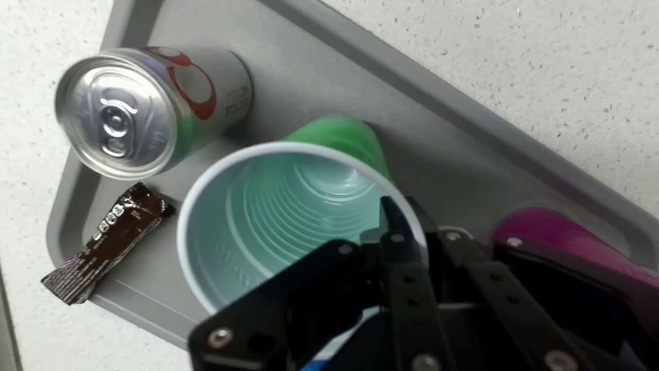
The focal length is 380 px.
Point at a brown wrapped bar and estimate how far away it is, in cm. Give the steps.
Location: (108, 242)
Endpoints: (55, 295), (158, 193)
Apparent span = √((158 − 55)² + (295 − 193)²) = 145 px
Real span ≈ 11.6 cm
Depth = focal length × real span / apparent span = 380 × 11.6 / 145 = 30.4 cm
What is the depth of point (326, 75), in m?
0.25
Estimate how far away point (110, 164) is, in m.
0.17
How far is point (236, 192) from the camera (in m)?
0.18
